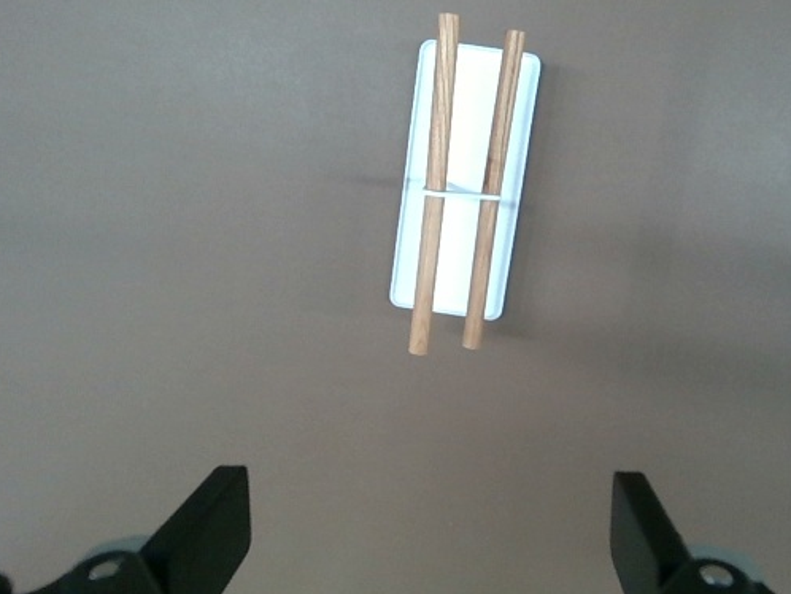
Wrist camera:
I'm trying to aim at the white tray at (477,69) — tell me the sideways and up/down shift. Answer: In its own frame, the gripper should go toward the white tray by 15 mm to the right and 203 mm up.
How far ahead, along the approach direction, is the white tray from the gripper fingers? Answer: Along the gripper's pointing direction, the white tray lies ahead of the fingertips by 374 mm.
